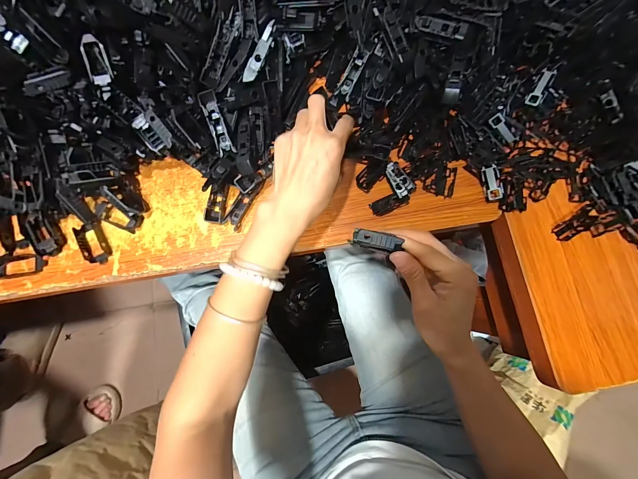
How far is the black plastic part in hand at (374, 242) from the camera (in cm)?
25.7
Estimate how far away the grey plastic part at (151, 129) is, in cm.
29.9
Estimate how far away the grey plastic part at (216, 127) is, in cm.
31.2
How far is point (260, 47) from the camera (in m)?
0.297
